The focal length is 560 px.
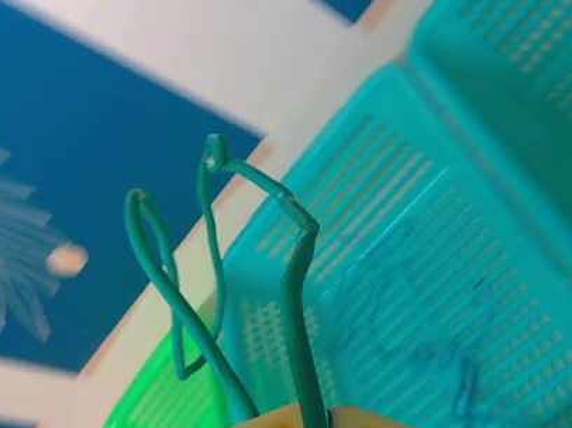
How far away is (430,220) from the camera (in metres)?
0.470

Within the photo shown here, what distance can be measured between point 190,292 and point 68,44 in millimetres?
298

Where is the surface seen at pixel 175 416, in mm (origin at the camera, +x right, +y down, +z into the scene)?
(-127, 234, 639)

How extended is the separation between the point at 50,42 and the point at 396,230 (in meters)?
0.319

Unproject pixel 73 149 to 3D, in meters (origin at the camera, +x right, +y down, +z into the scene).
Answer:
(-0.183, -0.055, 0.493)

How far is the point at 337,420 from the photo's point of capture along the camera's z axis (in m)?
0.083

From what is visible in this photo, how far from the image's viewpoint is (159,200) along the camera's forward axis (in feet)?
1.776

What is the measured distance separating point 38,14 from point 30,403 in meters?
0.515

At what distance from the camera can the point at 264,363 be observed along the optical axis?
18.26 inches

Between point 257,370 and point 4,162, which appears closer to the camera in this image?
point 257,370

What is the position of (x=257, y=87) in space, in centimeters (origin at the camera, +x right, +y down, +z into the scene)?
(-2.4, -10.7, 47.9)

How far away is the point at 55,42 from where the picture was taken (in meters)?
0.432

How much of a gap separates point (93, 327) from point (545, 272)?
531 millimetres

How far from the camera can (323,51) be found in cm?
46.7

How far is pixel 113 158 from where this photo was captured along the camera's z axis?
504mm

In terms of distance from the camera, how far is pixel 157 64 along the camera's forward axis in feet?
1.487

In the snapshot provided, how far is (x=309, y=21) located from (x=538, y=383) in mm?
318

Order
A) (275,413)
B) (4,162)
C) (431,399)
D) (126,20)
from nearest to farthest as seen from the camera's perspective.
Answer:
(275,413)
(431,399)
(126,20)
(4,162)

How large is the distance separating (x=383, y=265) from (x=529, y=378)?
0.178 meters

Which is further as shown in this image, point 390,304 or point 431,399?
point 390,304

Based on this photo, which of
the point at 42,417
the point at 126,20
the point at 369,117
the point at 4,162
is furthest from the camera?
the point at 42,417

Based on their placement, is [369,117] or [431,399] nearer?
[431,399]

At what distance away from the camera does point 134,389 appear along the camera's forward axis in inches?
24.36
